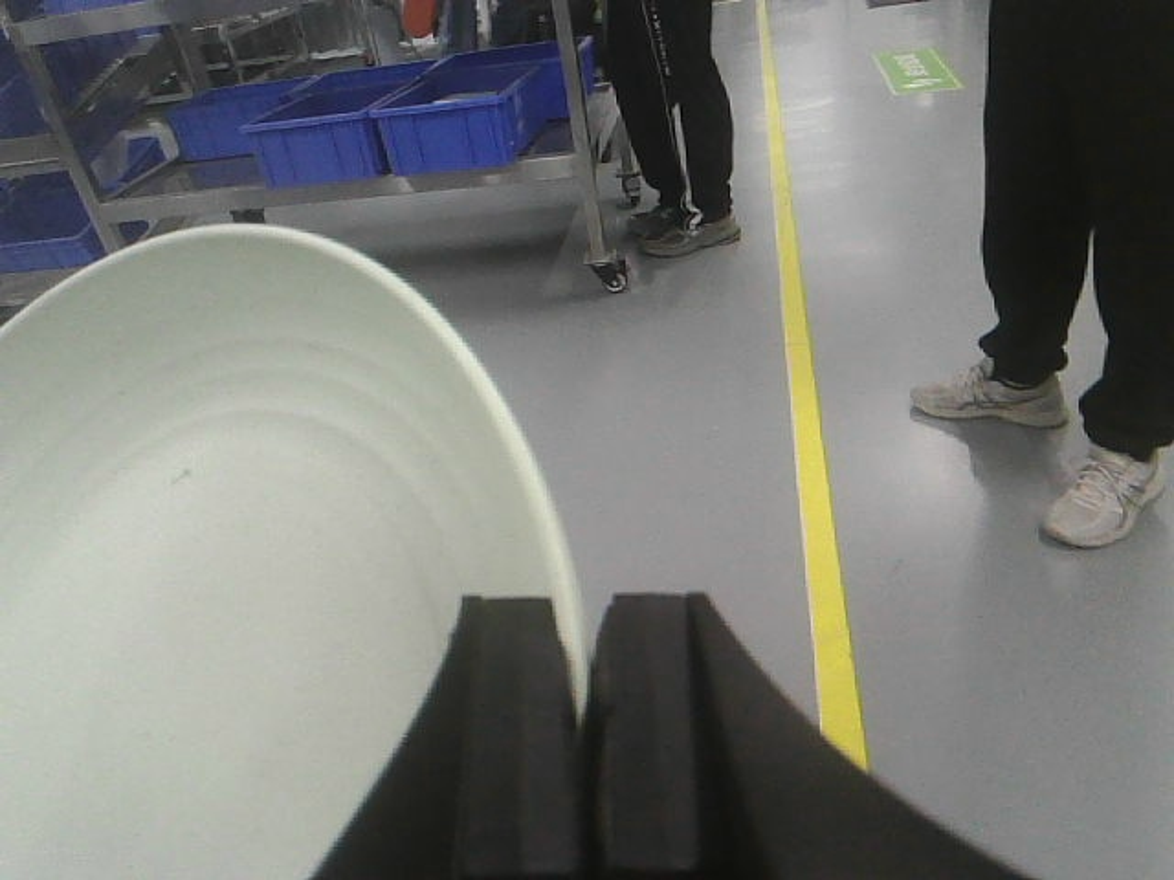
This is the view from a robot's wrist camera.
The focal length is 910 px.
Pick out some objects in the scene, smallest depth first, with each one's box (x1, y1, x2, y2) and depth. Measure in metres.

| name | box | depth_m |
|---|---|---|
| blue plastic bin | [371, 64, 545, 176] | 2.198 |
| metal rack | [0, 0, 638, 292] | 2.281 |
| blue plastic bin | [242, 86, 389, 187] | 2.298 |
| blue plastic bin | [438, 37, 594, 121] | 2.513 |
| blue plastic bin | [42, 31, 138, 103] | 2.702 |
| blue plastic bin | [167, 79, 310, 161] | 2.808 |

